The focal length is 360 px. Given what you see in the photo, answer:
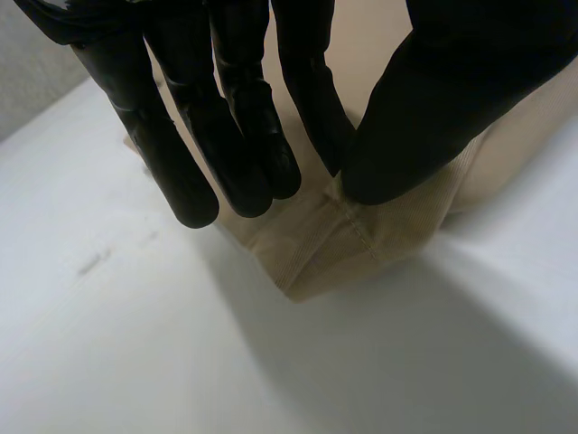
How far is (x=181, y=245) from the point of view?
219 millimetres

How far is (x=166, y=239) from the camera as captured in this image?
223mm

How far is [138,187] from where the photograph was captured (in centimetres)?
28.2

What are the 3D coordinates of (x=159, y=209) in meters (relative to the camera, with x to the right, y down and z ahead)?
(-0.091, -0.007, 0.247)

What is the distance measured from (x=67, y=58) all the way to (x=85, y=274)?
0.583 metres

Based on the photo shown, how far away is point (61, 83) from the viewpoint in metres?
0.650

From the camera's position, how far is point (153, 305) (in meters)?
0.202

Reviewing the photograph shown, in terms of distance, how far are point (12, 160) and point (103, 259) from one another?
1.380 feet

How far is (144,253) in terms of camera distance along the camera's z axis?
22.4 centimetres

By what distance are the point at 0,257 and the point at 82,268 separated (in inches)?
5.10

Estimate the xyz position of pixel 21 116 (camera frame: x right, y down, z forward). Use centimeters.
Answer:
(-49.3, -19.1, 64.5)

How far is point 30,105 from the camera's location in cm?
64.3

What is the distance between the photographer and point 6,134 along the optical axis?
25.53 inches

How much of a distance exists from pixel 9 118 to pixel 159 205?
0.598m

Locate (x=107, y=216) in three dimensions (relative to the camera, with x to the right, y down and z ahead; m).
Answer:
(-0.140, -0.003, 0.272)

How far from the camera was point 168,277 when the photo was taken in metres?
0.209
